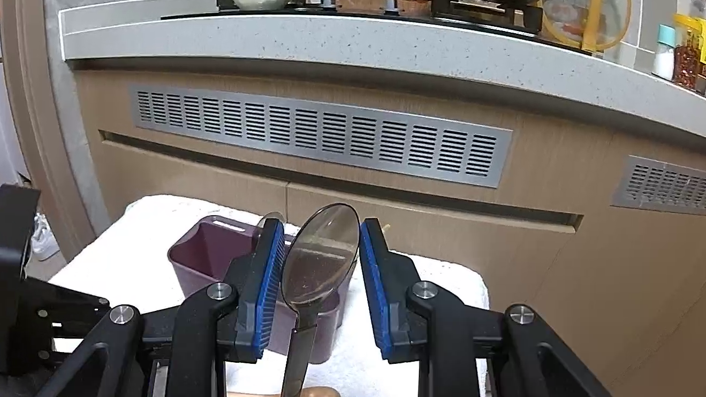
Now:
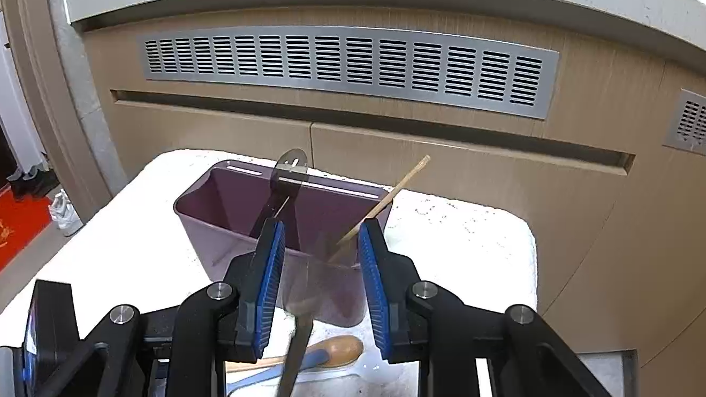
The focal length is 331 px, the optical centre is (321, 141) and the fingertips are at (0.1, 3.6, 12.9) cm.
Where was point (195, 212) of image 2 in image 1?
[186, 260]
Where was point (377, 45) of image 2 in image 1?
[350, 120]
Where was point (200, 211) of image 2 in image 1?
[190, 260]
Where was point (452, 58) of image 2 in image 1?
[416, 135]
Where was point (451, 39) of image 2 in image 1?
[416, 119]
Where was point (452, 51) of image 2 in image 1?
[416, 129]
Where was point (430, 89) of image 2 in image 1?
[395, 160]
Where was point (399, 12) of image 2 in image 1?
[371, 93]
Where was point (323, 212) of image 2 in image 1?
[301, 262]
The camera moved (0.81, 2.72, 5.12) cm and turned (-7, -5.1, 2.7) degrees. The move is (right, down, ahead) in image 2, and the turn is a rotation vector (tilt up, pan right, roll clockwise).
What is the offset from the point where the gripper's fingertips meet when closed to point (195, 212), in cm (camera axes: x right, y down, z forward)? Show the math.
Match in image 1: (186, 260)
Lens distortion: too large to triangulate
Estimated depth ≈ 31.3 cm
Right of the camera ≈ -12.8 cm
Down from the camera ≈ 7.2 cm
From the fingertips = (right, down, depth) − fingertips = (-12.8, 7.2, 31.3) − (0.1, 3.6, 12.9) = (-12.9, 3.6, 18.4) cm
Between the fingers? no
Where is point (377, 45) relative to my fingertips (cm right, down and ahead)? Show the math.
Match in image 1: (350, 120)
Lens distortion: too large to triangulate
Estimated depth ≈ 34.7 cm
Right of the camera ≈ 6.2 cm
Down from the camera ≈ -10.5 cm
From the fingertips = (right, down, depth) − fingertips = (6.2, -10.5, 34.7) − (0.1, 3.6, 12.9) = (6.1, -14.1, 21.8) cm
Between the fingers? no
